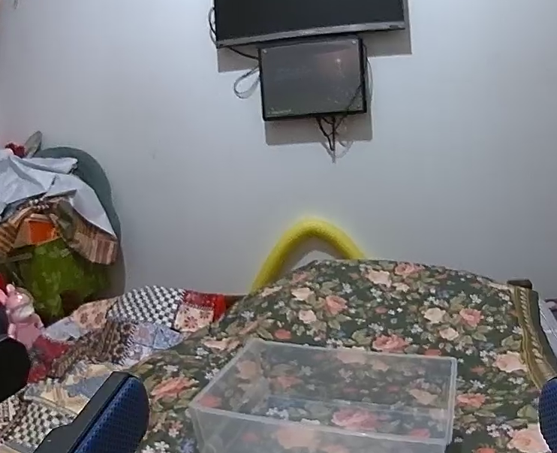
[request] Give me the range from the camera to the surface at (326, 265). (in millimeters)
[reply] Depth: 1078mm.
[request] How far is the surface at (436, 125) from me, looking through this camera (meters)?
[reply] 1.644m or so.
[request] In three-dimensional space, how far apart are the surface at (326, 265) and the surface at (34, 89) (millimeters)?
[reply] Around 1806mm.
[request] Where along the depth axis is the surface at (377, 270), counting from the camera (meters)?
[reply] It's roughly 0.997m from the lens.
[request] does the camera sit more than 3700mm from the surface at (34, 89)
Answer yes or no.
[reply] No.
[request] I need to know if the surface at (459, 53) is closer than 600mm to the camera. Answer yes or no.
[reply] No.
